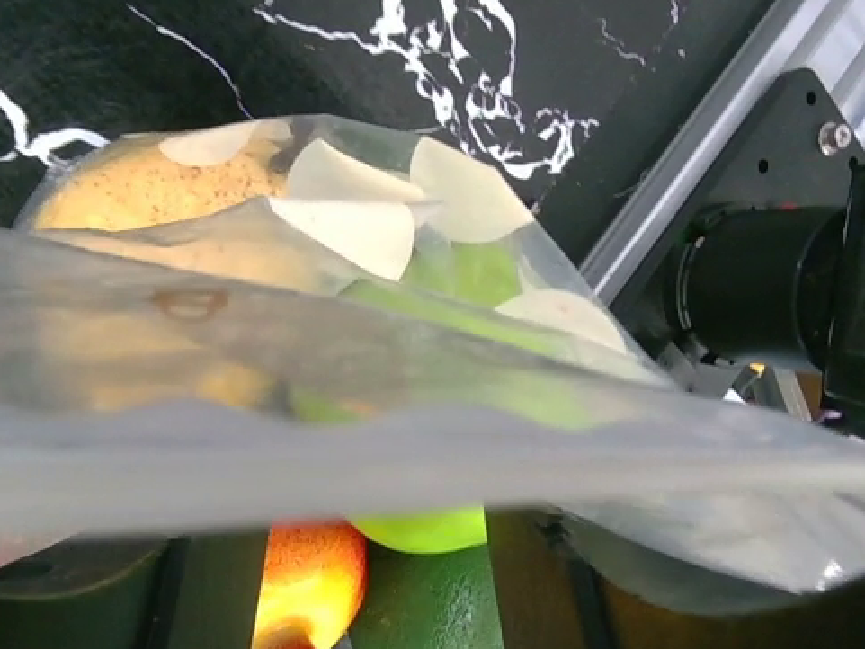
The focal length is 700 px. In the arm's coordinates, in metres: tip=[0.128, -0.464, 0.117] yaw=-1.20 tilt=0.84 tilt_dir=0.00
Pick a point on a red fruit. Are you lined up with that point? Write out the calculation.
Red fruit: at (292, 613)
Spot straight below the gripper: (270, 382)
Offset right in the picture ≈ -0.011 m, ignoring height (the point only appears right of the landing spot because of the viewpoint)
Offset up in the picture ≈ -0.050 m
Picture right, in the arm's axes = (cos(yaw), sin(yaw)) = (cos(-1.20), sin(-1.20)) = (0.362, -0.932)
Picture up, in the arm's axes = (-sin(yaw), cos(yaw)) = (0.932, 0.362)
Move = offset right × picture right + offset up × picture up = -0.011 × (0.362, -0.932) + (-0.050) × (0.932, 0.362) = (-0.051, -0.008) m
New position = tip + move = (0.128, -0.464) + (-0.051, -0.008) = (0.077, -0.472) m
Distance to move = √((-0.051)² + (-0.008)²) = 0.052 m
Lined up (within 0.02 m)? 0.052 ≥ 0.02, so no
